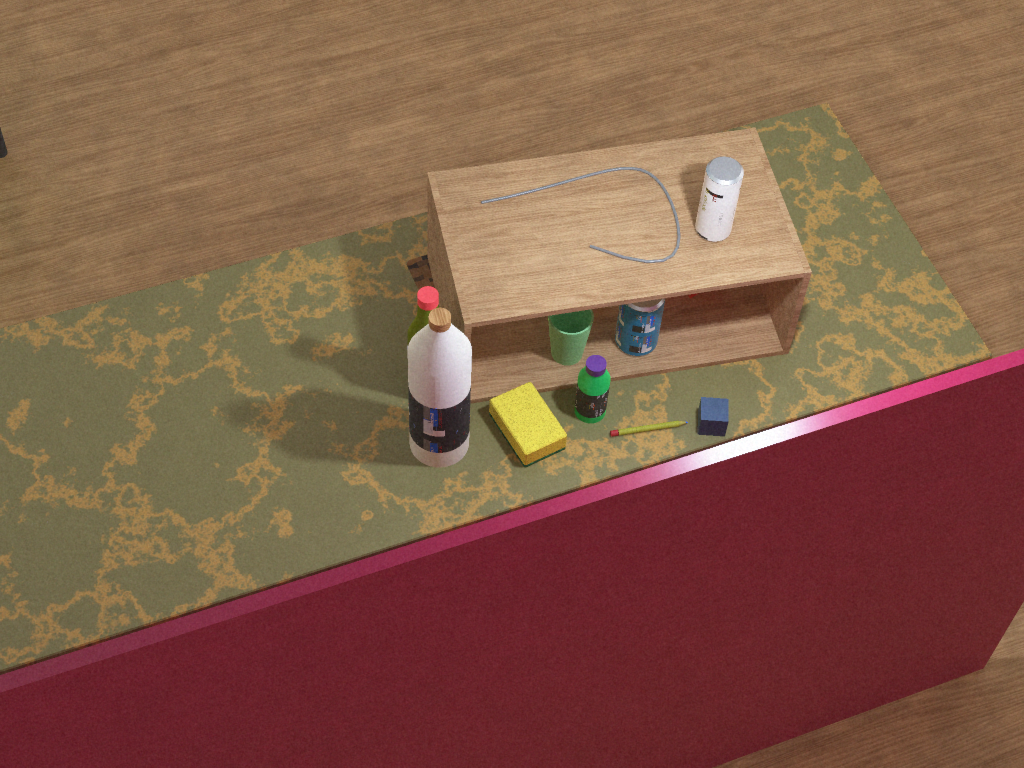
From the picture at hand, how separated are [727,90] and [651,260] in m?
1.425

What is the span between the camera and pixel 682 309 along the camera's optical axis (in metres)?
2.742

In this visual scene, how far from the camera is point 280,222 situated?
360.4cm

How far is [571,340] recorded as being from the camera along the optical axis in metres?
2.606

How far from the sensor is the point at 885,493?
7.614 feet

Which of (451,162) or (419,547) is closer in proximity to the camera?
(419,547)

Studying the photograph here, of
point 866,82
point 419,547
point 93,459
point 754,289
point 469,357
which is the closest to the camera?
point 419,547

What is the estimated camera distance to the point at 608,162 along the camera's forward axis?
104.34 inches

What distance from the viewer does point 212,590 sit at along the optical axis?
2448 mm

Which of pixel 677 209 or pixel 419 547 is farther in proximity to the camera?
pixel 677 209

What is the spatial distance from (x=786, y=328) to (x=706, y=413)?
196 millimetres

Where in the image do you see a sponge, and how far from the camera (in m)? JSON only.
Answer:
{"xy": [527, 424], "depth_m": 2.578}

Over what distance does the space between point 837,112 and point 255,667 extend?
225.3cm

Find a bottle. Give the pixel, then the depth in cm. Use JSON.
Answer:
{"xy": [592, 390], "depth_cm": 255.7}

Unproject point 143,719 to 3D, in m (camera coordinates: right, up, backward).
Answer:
(-0.428, -0.389, -2.042)

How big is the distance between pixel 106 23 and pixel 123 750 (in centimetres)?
224.2

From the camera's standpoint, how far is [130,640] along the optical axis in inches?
75.10

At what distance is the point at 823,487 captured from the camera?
2.232m

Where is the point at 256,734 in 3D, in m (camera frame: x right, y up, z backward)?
(-0.318, -0.436, -2.190)
